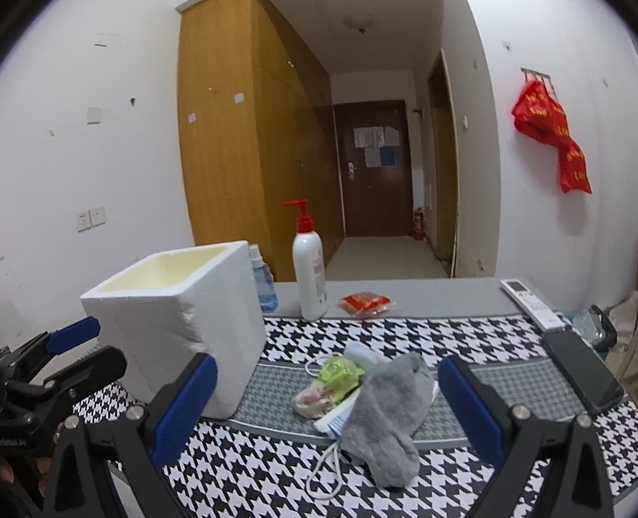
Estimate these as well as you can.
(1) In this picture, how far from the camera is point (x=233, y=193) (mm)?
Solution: Relative to the camera, point (x=233, y=193) sits at a depth of 1516 millimeters.
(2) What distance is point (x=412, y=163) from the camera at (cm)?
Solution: In this image, the depth of point (x=412, y=163) is roughly 347.5 centimeters.
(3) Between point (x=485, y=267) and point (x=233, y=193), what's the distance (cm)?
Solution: From point (x=485, y=267) to point (x=233, y=193) it is 156.0 centimeters.
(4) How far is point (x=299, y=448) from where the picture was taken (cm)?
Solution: In this image, the depth of point (x=299, y=448) is roughly 20.9 centimeters.
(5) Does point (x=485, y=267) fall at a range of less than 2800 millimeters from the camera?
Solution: Yes
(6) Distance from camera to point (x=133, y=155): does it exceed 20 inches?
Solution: Yes
